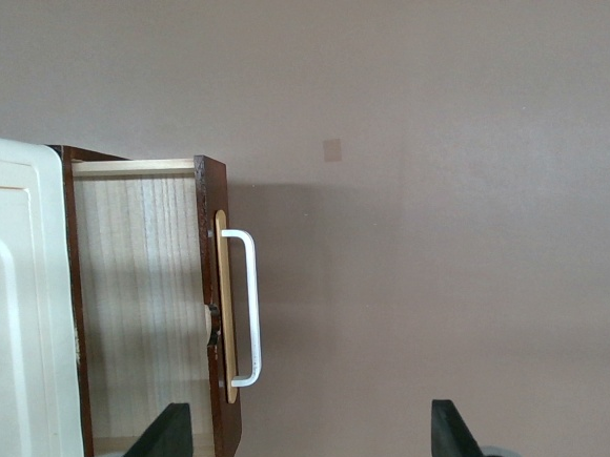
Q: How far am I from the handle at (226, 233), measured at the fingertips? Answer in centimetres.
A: About 27.8 centimetres
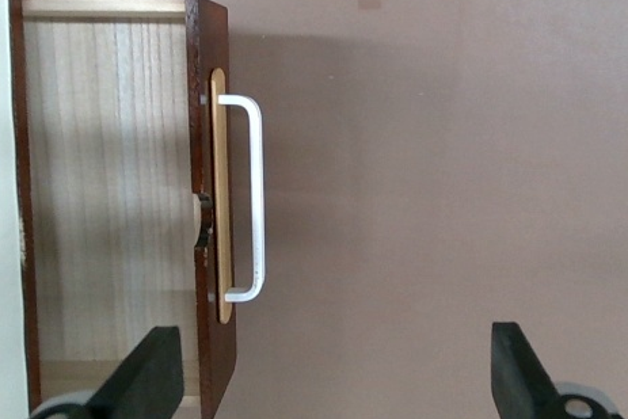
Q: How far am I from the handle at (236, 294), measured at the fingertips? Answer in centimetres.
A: About 29.8 centimetres
